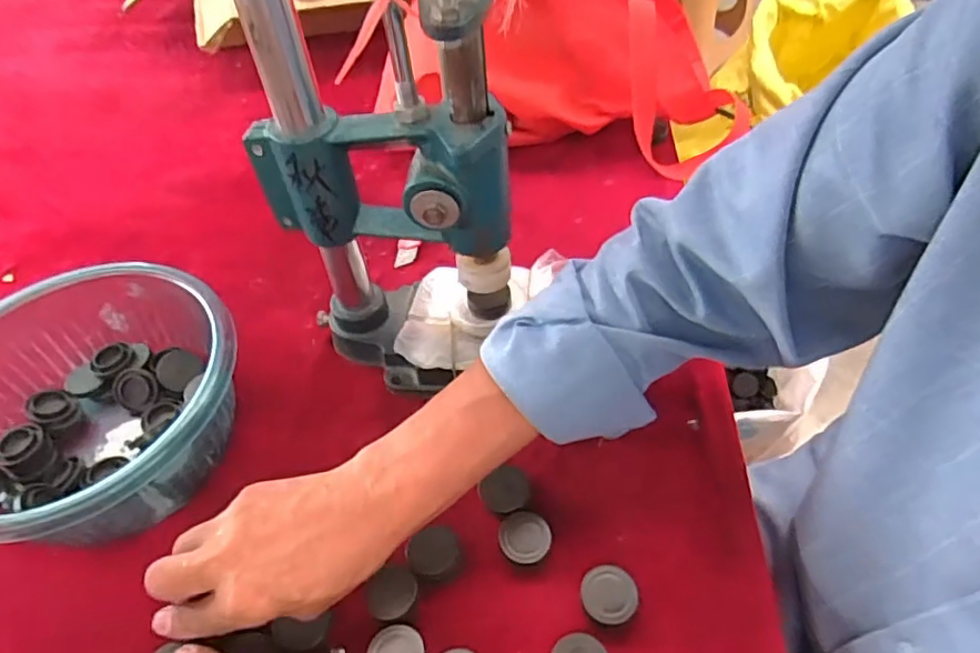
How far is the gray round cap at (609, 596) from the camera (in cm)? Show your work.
Edge pixels: (609, 564), (609, 628)
True size ≈ 3.8 cm
Apparent size = 628 - 564 = 64 px
Focal length ≈ 630 px
Distance = focal length * true size / apparent size = 630 * 3.8 / 64 = 37.4 cm
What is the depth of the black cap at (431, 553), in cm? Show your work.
Edge pixels: (405, 553), (463, 553)
True size ≈ 3.6 cm
Apparent size = 463 - 405 = 58 px
Distance = focal length * true size / apparent size = 630 * 3.6 / 58 = 39.1 cm
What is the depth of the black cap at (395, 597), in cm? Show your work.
Edge pixels: (393, 562), (393, 623)
True size ≈ 3.6 cm
Apparent size = 623 - 562 = 61 px
Distance = focal length * true size / apparent size = 630 * 3.6 / 61 = 37.2 cm
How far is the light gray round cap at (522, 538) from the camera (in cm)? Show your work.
Edge pixels: (525, 510), (525, 567)
True size ≈ 3.6 cm
Apparent size = 567 - 510 = 57 px
Distance = focal length * true size / apparent size = 630 * 3.6 / 57 = 39.8 cm
